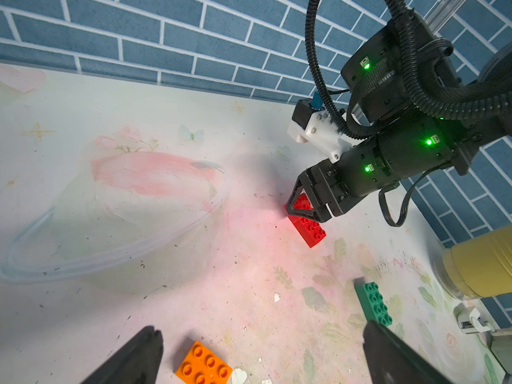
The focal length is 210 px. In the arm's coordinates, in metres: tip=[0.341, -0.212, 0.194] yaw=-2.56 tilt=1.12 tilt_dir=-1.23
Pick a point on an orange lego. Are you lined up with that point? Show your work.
Orange lego: pixel (202, 368)
Going straight down, the gripper lands at: (191, 347)
Error right in the picture ≈ 0.013 m
Error up in the picture ≈ -0.017 m
Picture right, in the arm's axes = (cos(yaw), sin(yaw)) = (cos(-2.56), sin(-2.56)) = (-0.836, -0.549)
Picture up, in the arm's axes = (-sin(yaw), cos(yaw)) = (0.549, -0.836)
Move = error right · picture right + error up · picture up = 0.013 · (-0.836, -0.549) + (-0.017) · (0.549, -0.836) = (-0.020, 0.007) m
New position = tip + move = (0.341, -0.212) + (-0.020, 0.007) = (0.321, -0.205) m
Distance to move = √((-0.020)² + 0.007²) = 0.021 m
Lined up (within 0.02 m)? 0.021 ≥ 0.02, so no
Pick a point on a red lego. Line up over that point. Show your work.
Red lego: pixel (312, 234)
Going straight down, the gripper lands at: (191, 347)
Error right in the picture ≈ 0.167 m
Error up in the picture ≈ 0.151 m
Picture right, in the arm's axes = (cos(yaw), sin(yaw)) = (cos(-2.56), sin(-2.56)) = (-0.836, -0.549)
Picture up, in the arm's axes = (-sin(yaw), cos(yaw)) = (0.549, -0.836)
Move = error right · picture right + error up · picture up = 0.167 · (-0.836, -0.549) + 0.151 · (0.549, -0.836) = (-0.057, -0.218) m
New position = tip + move = (0.341, -0.212) + (-0.057, -0.218) = (0.284, -0.430) m
Distance to move = √((-0.057)² + (-0.218)²) = 0.225 m
Lined up before the move (within 0.02 m)? 0.225 ≥ 0.02, so no
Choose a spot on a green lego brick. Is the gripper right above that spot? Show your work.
Green lego brick: pixel (370, 298)
Going straight down, the gripper lands at: (191, 347)
Error right in the picture ≈ 0.266 m
Error up in the picture ≈ 0.067 m
Picture right, in the arm's axes = (cos(yaw), sin(yaw)) = (cos(-2.56), sin(-2.56)) = (-0.836, -0.549)
Picture up, in the arm's axes = (-sin(yaw), cos(yaw)) = (0.549, -0.836)
Move = error right · picture right + error up · picture up = 0.266 · (-0.836, -0.549) + 0.067 · (0.549, -0.836) = (-0.186, -0.202) m
New position = tip + move = (0.341, -0.212) + (-0.186, -0.202) = (0.155, -0.414) m
Distance to move = √((-0.186)² + (-0.202)²) = 0.275 m
Lined up (within 0.02 m)? 0.275 ≥ 0.02, so no
